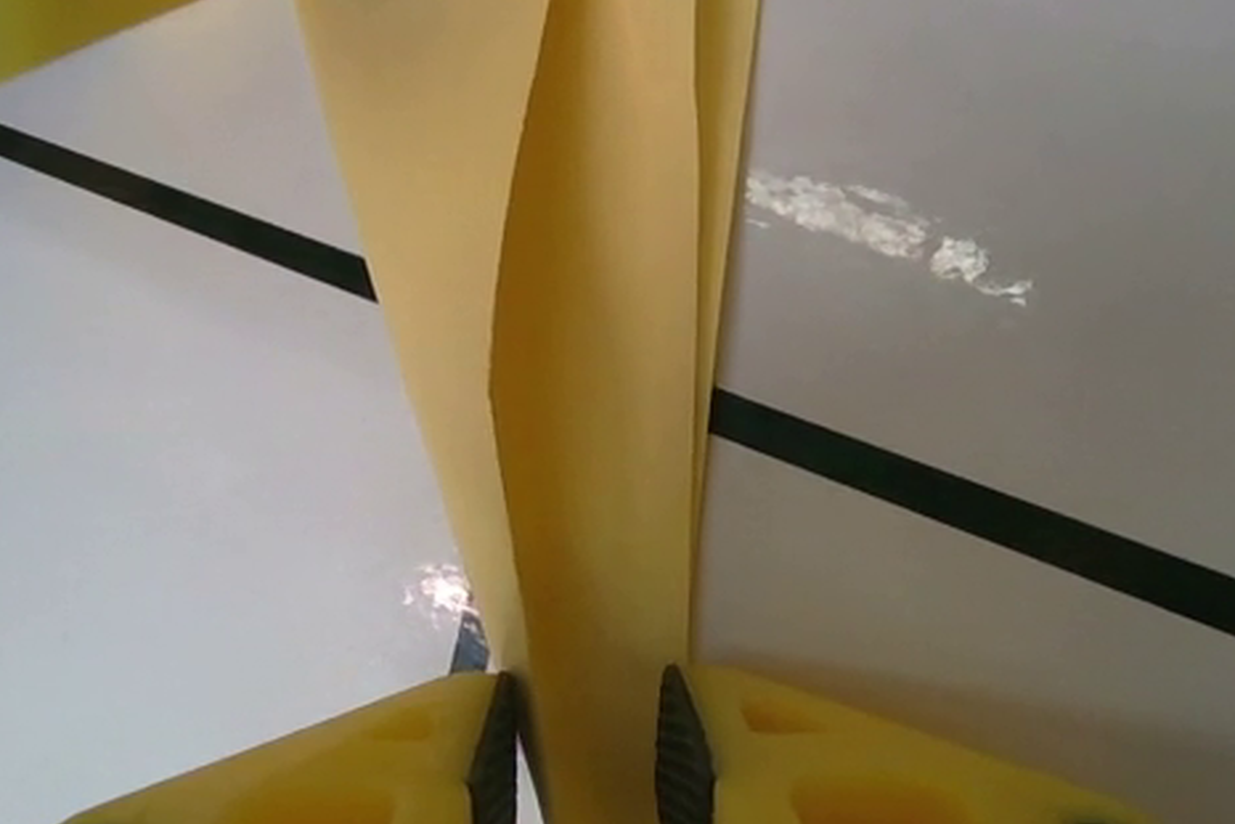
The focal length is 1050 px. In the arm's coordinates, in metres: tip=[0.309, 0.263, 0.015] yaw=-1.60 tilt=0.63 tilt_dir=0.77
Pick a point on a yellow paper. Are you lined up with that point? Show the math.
Yellow paper: at (420, 9)
Where the gripper would land, going straight down: (602, 714)
Error right in the image ≈ -0.015 m
Error up in the image ≈ 0.064 m
Image right, in the arm's axes = (cos(yaw), sin(yaw)) = (cos(-1.60), sin(-1.60)) = (-0.029, -1.000)
Image up, in the arm's axes = (-sin(yaw), cos(yaw)) = (1.000, -0.029)
Move = error right · image right + error up · image up = -0.015 · (-0.029, -1.000) + 0.064 · (1.000, -0.029) = (0.064, 0.013) m
Target = tip + move = (0.309, 0.263) + (0.064, 0.013) = (0.373, 0.276) m
Distance to move = √(0.064² + 0.013²) = 0.065 m
Lined up (within 0.02 m)? 0.065 ≥ 0.02, so no
